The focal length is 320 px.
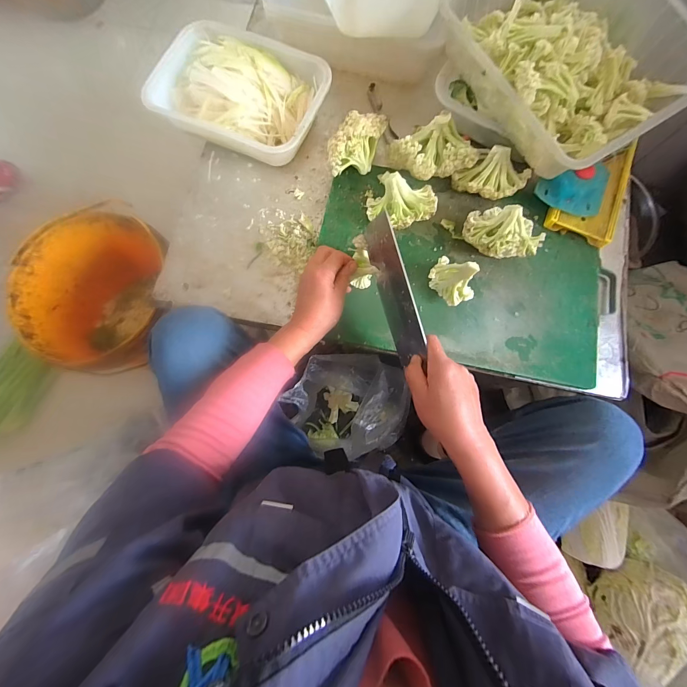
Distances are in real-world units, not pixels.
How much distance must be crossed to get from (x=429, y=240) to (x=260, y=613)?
1.686ft

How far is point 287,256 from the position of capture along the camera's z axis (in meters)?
0.536

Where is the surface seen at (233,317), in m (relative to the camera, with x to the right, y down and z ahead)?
(-0.182, -0.044, 0.522)

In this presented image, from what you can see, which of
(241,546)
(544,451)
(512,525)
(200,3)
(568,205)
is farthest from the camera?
(200,3)

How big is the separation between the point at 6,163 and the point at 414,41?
4.008ft

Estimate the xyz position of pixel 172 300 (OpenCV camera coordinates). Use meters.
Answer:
(-0.287, -0.073, 0.525)

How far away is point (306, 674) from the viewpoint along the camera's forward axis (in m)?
0.155

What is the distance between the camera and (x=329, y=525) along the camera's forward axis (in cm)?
25.7

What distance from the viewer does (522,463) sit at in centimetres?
46.6

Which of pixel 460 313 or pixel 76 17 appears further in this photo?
pixel 76 17

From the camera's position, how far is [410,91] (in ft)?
1.991

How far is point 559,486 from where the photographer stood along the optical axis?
43.8cm

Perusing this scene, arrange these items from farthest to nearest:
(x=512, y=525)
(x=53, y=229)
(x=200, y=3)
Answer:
(x=200, y=3) > (x=53, y=229) > (x=512, y=525)

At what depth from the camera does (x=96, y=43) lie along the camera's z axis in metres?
1.148

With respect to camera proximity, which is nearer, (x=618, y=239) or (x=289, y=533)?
(x=289, y=533)

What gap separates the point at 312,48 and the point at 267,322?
527 mm

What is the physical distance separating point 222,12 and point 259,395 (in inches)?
68.00

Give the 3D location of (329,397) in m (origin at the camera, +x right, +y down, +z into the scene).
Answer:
(-0.040, 0.140, 0.854)

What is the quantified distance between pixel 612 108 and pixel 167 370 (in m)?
0.706

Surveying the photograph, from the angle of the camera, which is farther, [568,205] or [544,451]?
[568,205]

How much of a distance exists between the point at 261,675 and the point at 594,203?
69.6 centimetres

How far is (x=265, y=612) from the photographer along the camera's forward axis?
17.7 centimetres

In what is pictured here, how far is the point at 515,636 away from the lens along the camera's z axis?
0.231m
